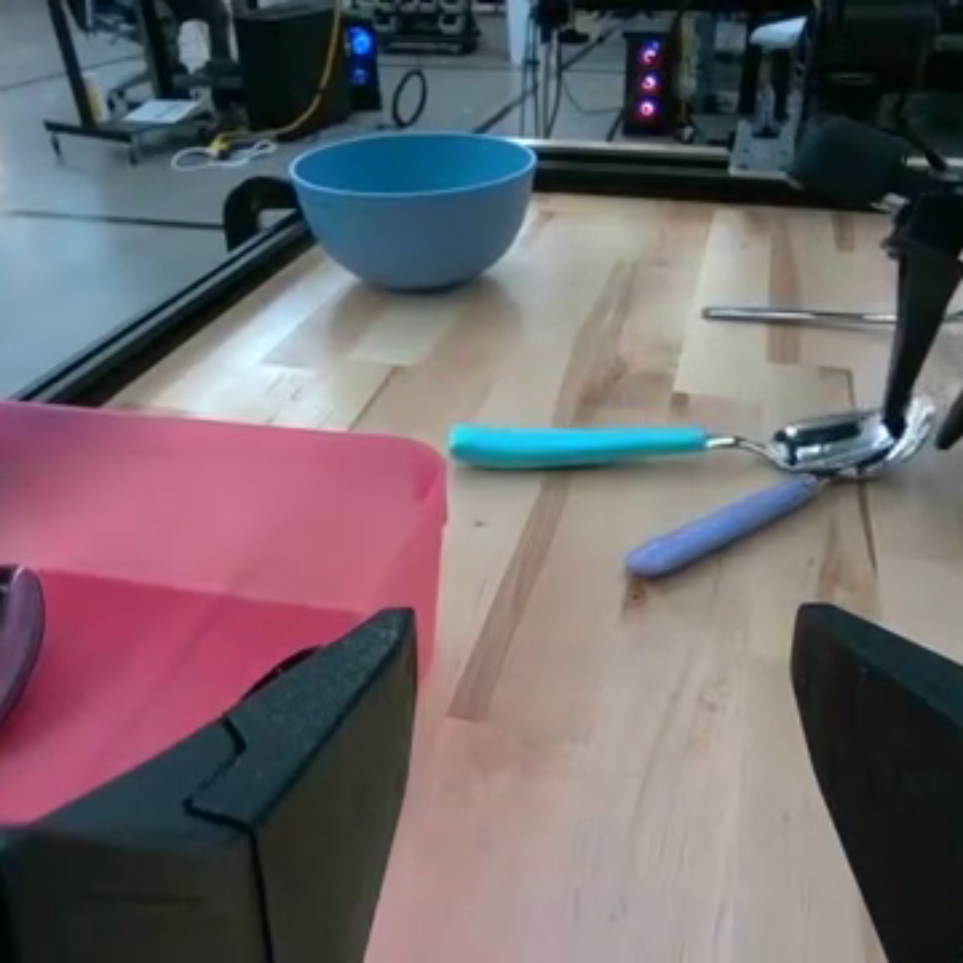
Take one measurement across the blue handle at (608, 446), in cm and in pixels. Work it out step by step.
Real size ≈ 10.8 cm
Edge pixels: (450, 446), (704, 446)
Size in pixels = 704 - 450 = 254 px
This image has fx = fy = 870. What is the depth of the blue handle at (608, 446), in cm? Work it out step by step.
Distance = focal length · real size / size in pixels = 870 · 10.8 / 254 = 37.0 cm
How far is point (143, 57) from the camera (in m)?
3.855
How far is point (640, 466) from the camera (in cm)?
37.5
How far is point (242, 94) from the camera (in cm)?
362.0
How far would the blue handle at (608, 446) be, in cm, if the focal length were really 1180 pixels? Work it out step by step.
Distance = focal length · real size / size in pixels = 1180 · 10.8 / 254 = 50.2 cm
